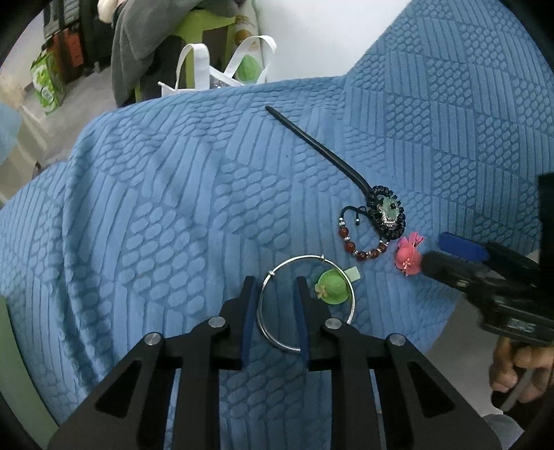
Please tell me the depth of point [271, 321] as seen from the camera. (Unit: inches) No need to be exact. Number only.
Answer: 5
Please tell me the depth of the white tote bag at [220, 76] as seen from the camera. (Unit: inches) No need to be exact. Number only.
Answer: 15
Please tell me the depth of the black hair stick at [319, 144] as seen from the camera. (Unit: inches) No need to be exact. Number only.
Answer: 7
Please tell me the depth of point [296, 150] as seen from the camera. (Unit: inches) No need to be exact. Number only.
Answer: 7
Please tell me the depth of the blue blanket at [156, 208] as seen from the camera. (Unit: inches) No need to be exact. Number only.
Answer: 5
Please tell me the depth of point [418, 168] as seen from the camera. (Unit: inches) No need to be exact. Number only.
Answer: 8
